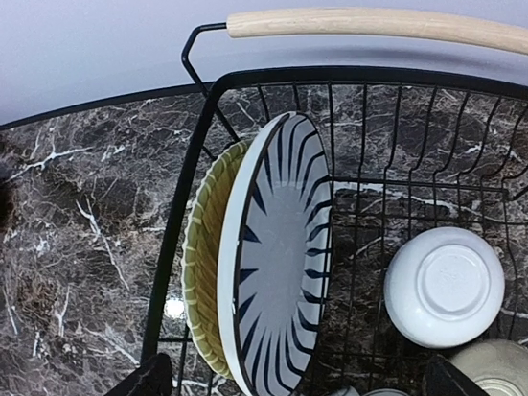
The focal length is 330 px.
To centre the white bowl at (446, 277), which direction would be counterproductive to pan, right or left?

left

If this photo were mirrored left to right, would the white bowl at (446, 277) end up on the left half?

yes

